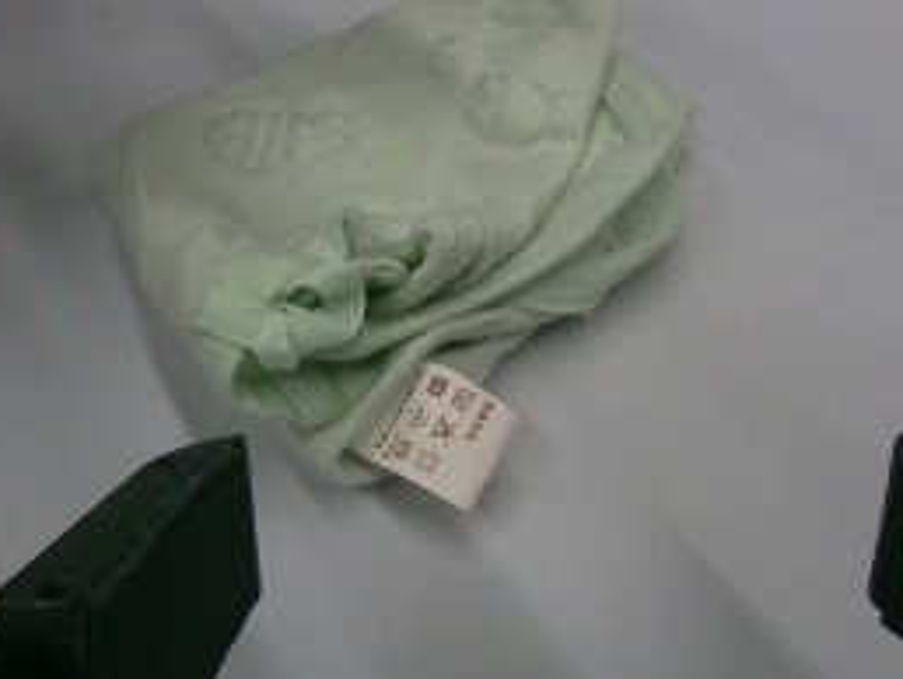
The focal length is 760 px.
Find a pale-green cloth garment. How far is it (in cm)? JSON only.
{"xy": [400, 201], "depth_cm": 16.6}
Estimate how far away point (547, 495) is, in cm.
13.9
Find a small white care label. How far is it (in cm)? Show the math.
Location: (439, 435)
Endpoints: (411, 482), (464, 379)
Size in the image = √((464 - 411)² + (482 - 379)²) = 116 px
Actual size ≈ 2.2 cm
Depth = focal length × actual size / size in the image = 760 × 2.2 / 116 = 14.4 cm
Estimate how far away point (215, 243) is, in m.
0.147
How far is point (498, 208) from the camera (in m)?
0.167
